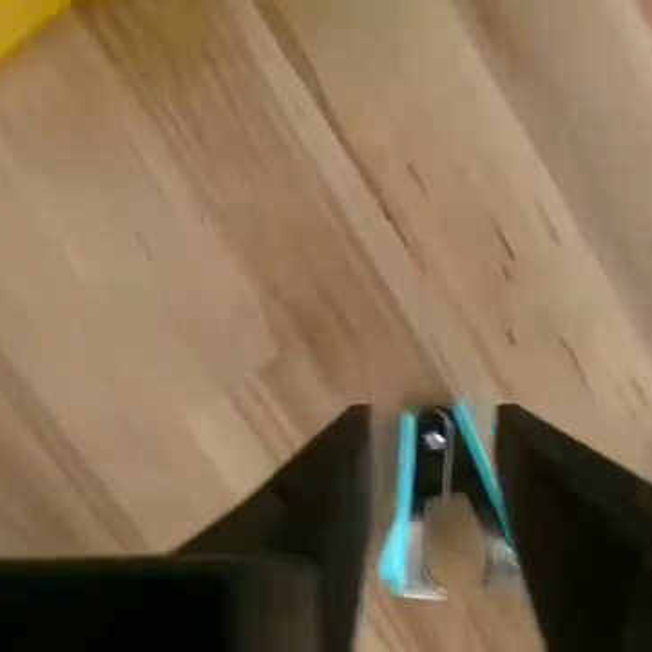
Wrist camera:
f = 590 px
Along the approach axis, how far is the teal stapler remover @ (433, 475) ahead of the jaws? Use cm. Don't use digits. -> Five centimetres
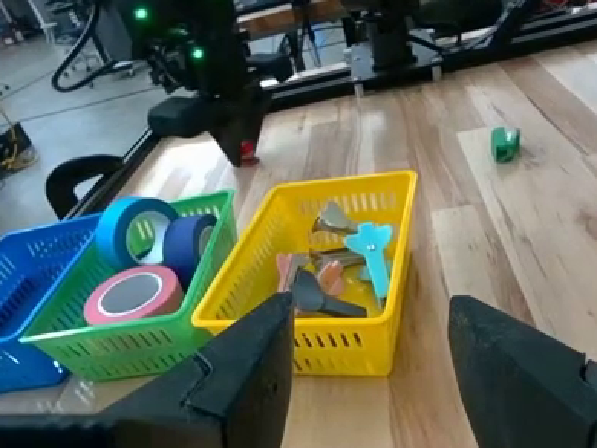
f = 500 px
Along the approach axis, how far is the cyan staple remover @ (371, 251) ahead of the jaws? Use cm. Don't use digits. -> Twenty-two centimetres
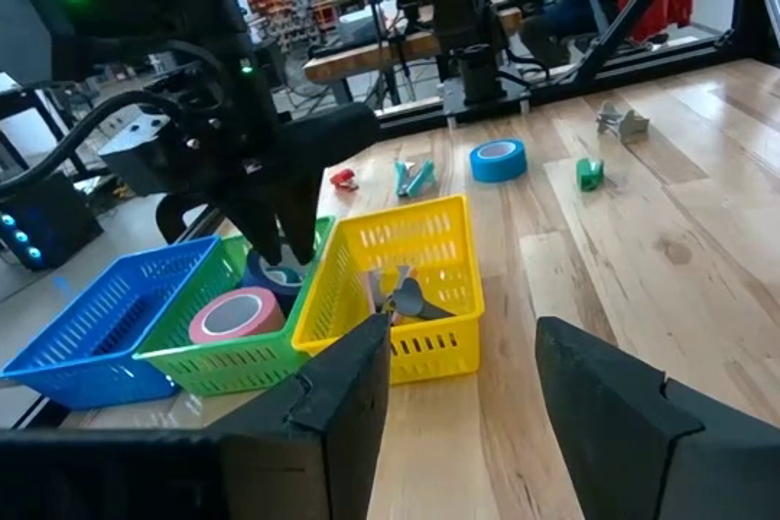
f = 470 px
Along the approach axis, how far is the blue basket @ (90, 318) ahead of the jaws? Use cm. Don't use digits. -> Twenty-six centimetres
